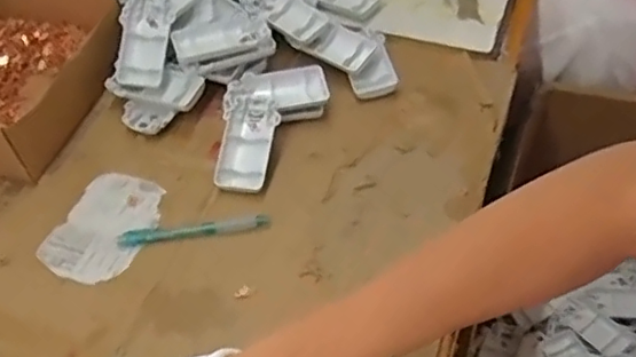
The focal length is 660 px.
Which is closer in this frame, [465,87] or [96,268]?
[96,268]

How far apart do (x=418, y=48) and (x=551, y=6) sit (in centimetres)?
24.2

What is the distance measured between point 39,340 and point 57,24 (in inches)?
14.65

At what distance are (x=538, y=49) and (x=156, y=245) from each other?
0.550 m

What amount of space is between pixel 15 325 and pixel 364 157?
33.4 centimetres

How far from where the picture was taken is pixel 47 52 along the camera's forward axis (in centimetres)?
71.6

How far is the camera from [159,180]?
61.8 cm

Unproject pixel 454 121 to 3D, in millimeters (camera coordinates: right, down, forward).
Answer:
(132, -53, 656)

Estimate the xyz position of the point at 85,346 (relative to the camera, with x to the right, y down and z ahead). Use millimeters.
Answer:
(-181, 131, 504)

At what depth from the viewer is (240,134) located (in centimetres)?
61.9

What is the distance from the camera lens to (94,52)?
0.665 meters

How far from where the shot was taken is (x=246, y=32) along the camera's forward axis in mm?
678

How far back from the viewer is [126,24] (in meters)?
0.674

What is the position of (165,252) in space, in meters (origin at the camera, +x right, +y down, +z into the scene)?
(-0.129, 0.064, 0.558)

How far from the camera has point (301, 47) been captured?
69.5 cm

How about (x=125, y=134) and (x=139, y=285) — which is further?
(x=125, y=134)

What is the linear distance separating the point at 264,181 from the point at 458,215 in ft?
0.577

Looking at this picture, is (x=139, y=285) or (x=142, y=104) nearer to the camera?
(x=139, y=285)

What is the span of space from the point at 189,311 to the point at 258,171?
0.144 meters

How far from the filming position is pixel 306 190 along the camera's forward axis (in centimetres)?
60.0

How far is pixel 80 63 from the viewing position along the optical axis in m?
0.652
